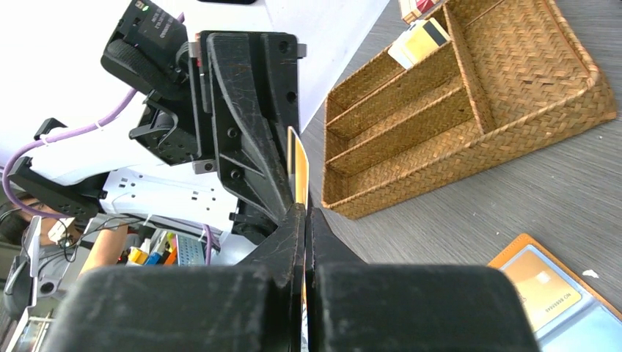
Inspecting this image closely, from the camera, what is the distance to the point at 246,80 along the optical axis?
190 mm

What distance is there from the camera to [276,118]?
0.641ft

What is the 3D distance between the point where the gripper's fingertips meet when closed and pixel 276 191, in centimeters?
3.3

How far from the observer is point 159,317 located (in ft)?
0.10

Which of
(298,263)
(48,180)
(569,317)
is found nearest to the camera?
(298,263)

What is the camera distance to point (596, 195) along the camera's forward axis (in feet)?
0.95

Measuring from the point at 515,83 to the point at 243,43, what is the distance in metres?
0.36

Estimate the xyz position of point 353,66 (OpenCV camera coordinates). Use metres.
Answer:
(0.090, -0.248, 0.708)

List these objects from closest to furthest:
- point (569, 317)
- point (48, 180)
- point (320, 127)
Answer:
point (569, 317) < point (48, 180) < point (320, 127)

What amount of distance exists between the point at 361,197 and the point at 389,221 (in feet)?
0.19

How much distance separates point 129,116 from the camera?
34.9 centimetres

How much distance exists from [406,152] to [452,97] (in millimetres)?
114

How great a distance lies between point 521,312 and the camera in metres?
0.03

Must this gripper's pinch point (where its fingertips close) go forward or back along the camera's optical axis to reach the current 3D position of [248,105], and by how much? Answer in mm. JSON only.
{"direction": "forward", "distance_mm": 38}

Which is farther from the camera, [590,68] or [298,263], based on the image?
[590,68]

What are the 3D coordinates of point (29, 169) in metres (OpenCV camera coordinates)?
(-0.350, -0.009, 0.388)

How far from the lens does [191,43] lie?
19.4cm

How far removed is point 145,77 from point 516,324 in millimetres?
293

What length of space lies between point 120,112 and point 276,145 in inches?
10.60

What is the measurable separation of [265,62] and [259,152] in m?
0.06

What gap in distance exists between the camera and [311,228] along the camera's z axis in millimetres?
111

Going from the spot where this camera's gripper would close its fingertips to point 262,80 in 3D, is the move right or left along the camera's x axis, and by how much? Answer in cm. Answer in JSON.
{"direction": "left", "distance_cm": 2.9}

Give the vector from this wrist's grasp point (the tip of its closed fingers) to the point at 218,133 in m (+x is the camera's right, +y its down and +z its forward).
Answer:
(-0.059, -0.046, 0.059)

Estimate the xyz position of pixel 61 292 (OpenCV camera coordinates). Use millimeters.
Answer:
(-549, 251, 684)

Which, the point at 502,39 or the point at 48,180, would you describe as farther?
the point at 502,39

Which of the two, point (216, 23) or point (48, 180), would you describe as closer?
point (216, 23)

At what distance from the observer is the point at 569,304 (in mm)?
266
